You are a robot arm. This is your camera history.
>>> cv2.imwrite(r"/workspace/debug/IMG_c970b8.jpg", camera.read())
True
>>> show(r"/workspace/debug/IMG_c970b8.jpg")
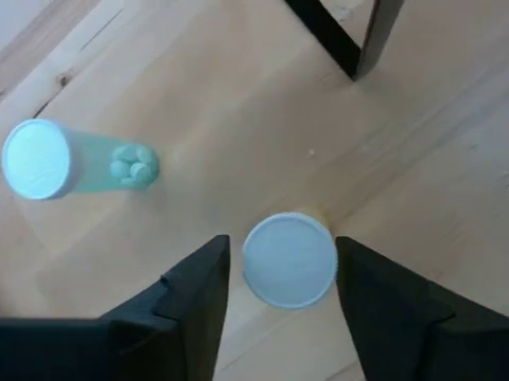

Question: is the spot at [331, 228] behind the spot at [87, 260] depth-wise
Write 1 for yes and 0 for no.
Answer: 0

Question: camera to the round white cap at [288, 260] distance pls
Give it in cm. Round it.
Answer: 10

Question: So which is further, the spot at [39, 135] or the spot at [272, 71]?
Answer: spot at [272, 71]

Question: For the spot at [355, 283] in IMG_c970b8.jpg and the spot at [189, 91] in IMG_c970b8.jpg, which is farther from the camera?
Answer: spot at [189, 91] in IMG_c970b8.jpg

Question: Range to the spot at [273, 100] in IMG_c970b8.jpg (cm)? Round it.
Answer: 15

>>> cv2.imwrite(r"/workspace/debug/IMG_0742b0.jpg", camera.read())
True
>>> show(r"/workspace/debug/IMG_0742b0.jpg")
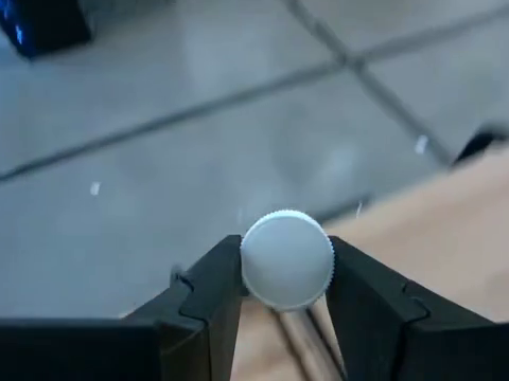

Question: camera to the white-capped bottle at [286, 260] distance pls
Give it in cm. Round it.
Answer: 10

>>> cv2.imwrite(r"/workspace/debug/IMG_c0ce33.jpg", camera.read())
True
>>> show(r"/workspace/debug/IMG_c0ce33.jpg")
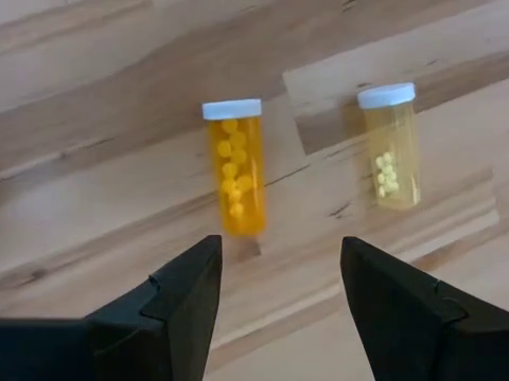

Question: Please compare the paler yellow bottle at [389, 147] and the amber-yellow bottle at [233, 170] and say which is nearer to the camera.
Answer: amber-yellow bottle

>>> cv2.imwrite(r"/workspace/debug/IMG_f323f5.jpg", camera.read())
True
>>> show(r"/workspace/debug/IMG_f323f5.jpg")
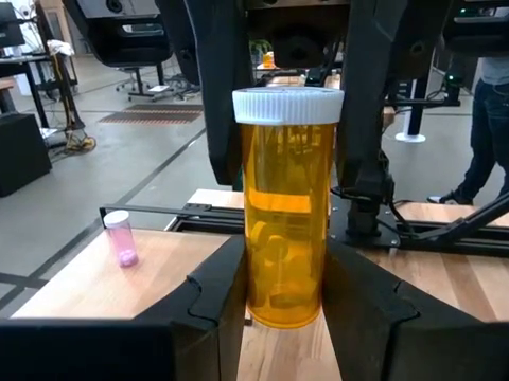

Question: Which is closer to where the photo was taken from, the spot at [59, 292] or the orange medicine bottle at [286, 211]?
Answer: orange medicine bottle at [286, 211]

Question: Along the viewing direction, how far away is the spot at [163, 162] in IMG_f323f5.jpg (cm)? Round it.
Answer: 329

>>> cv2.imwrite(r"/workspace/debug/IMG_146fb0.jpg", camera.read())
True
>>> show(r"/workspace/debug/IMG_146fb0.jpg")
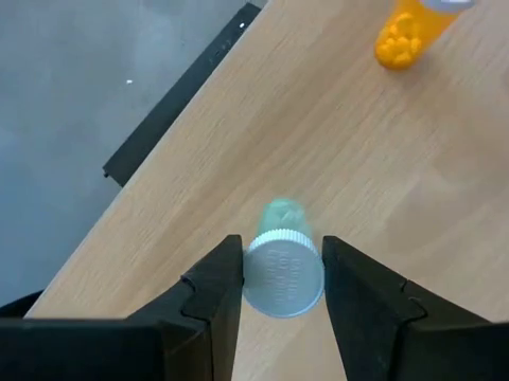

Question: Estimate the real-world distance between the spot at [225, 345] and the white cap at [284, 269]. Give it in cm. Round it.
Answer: 3

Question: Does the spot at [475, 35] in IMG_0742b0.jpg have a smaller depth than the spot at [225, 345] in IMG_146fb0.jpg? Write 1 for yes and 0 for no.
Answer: 0

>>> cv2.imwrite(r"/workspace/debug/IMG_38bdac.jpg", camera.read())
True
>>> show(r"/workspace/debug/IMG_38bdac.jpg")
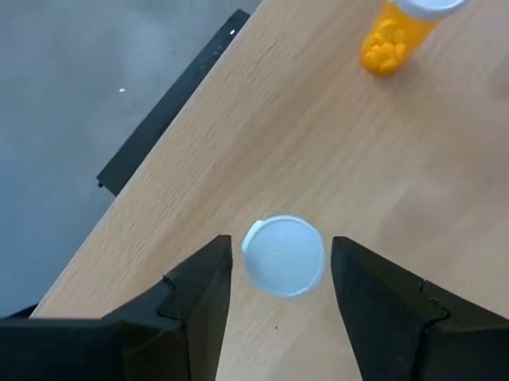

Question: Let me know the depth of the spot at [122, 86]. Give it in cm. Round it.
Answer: 88

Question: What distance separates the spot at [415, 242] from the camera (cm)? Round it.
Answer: 16

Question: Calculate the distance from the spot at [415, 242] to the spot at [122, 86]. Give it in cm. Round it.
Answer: 88

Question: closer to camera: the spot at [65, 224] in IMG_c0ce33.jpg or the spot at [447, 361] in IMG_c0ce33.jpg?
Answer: spot at [447, 361] in IMG_c0ce33.jpg

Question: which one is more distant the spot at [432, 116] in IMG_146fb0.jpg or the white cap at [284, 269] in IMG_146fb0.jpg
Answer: spot at [432, 116] in IMG_146fb0.jpg

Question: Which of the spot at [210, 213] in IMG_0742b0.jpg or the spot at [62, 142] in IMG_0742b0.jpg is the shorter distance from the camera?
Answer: spot at [210, 213] in IMG_0742b0.jpg

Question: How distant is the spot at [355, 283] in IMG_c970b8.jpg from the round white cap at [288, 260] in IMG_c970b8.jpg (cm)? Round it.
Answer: 2

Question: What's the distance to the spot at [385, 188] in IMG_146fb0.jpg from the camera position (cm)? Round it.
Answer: 17

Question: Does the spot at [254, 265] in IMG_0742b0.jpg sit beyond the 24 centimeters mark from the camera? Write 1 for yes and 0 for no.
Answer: 0

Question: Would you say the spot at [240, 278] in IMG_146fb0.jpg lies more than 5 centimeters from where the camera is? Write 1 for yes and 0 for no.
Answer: 1

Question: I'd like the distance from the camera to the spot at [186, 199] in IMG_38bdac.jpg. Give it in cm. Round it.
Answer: 17

